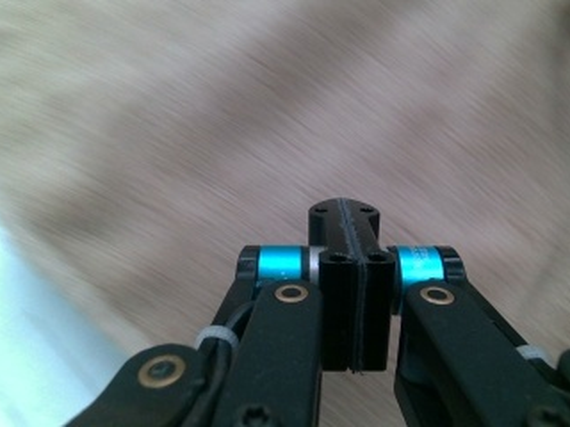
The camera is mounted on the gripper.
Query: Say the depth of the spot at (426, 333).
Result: The camera is 63 millimeters from the spot at (426, 333).
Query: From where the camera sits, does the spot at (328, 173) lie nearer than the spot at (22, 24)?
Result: yes
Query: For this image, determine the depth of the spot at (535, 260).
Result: Around 133 millimeters.
